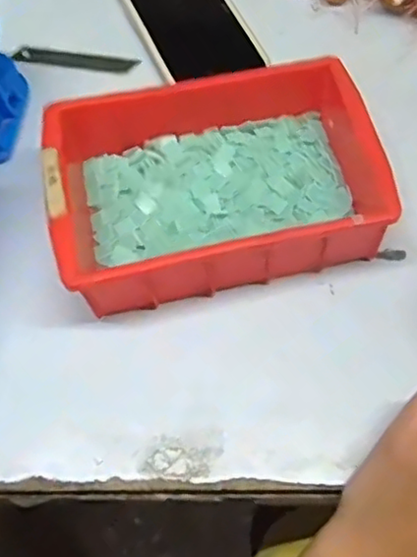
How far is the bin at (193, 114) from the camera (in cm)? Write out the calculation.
Edge pixels: (46, 214), (387, 156)
True size ≈ 22.8 cm
Size in the image = sqrt((387 - 46)^2 + (214 - 156)^2) = 346 px
Focal length ≈ 630 px
Distance = focal length * true size / size in the image = 630 * 22.8 / 346 = 41.5 cm
